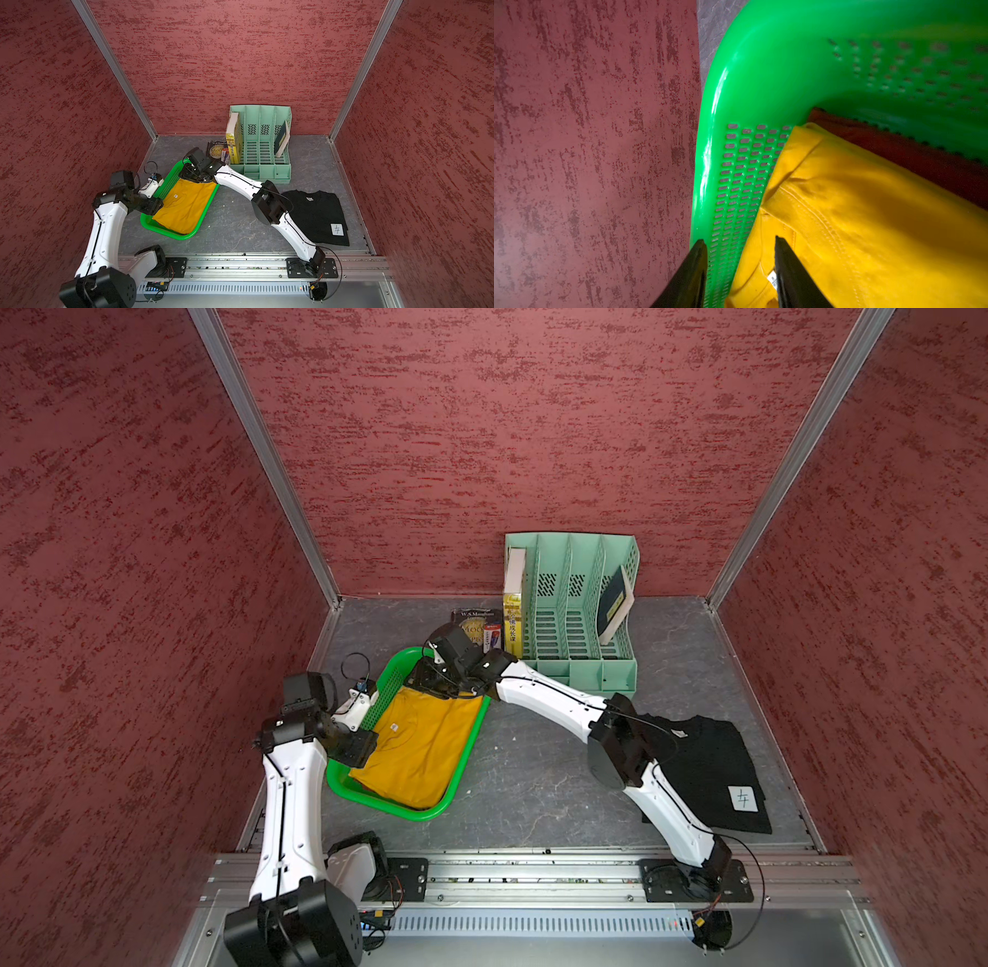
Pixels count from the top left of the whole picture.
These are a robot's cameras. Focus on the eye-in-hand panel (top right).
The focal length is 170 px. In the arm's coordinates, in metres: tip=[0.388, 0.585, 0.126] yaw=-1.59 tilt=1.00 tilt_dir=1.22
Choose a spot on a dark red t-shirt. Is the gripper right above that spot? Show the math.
Dark red t-shirt: at (908, 154)
Where the gripper would land: (800, 219)
Gap right in the picture ≈ 0.045 m
Gap up in the picture ≈ 0.049 m
Picture right, in the arm's axes = (cos(yaw), sin(yaw)) = (cos(-1.59), sin(-1.59)) = (-0.019, -1.000)
Picture up, in the arm's axes = (-sin(yaw), cos(yaw)) = (1.000, -0.019)
Move = gap right × picture right + gap up × picture up = 0.045 × (-0.019, -1.000) + 0.049 × (1.000, -0.019) = (0.048, -0.046) m
Goal = tip + move = (0.388, 0.585) + (0.048, -0.046) = (0.436, 0.539) m
Length of the move = √(0.048² + (-0.046)²) = 0.066 m
Lined up (within 0.02 m)? 0.066 ≥ 0.02, so no
